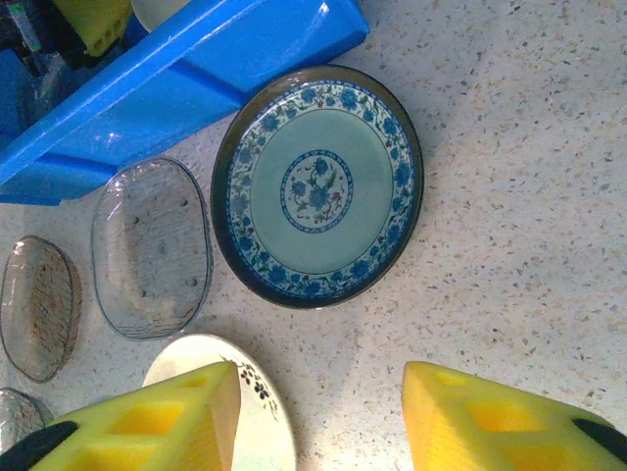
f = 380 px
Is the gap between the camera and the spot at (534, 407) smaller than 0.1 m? yep
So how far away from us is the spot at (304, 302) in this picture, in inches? ~9.3 in
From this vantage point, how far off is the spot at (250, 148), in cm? ~27.3 cm
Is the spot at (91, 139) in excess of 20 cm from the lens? yep
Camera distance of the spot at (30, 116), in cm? ~36.8 cm
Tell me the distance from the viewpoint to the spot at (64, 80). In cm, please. ~35.5 cm
